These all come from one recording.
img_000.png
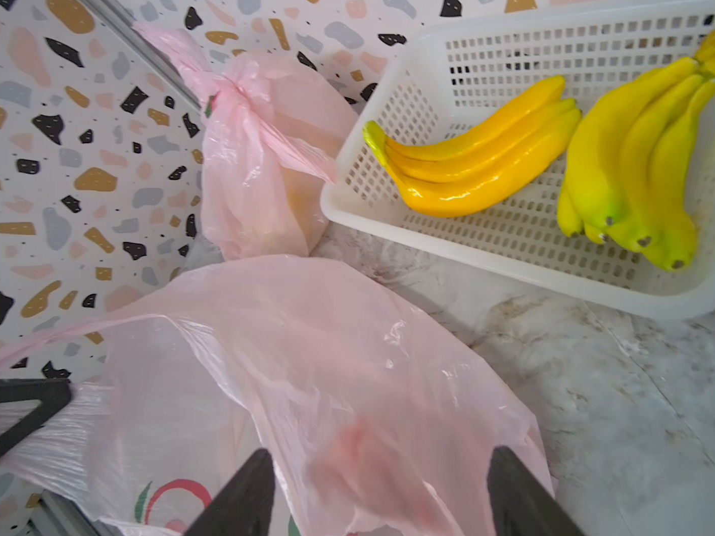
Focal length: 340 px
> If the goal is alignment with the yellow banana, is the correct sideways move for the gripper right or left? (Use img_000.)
Right
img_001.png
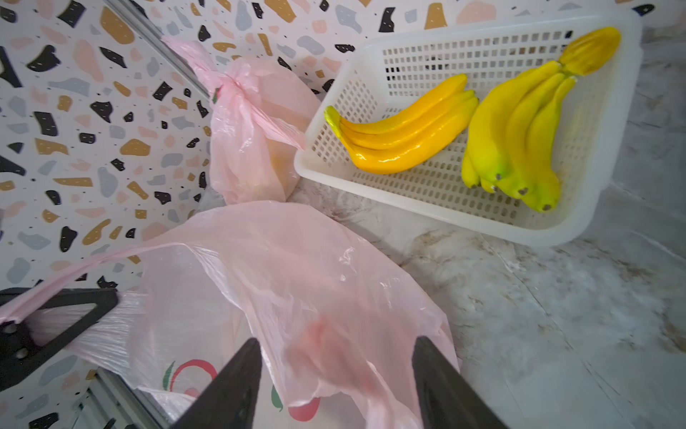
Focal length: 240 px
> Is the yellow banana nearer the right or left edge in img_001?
Right
